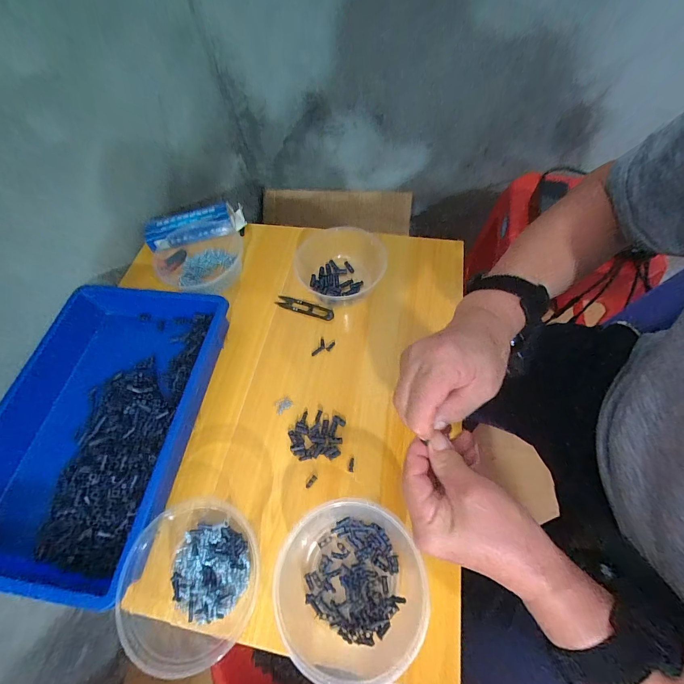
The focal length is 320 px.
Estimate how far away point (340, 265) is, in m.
0.51
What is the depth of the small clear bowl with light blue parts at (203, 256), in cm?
56.1
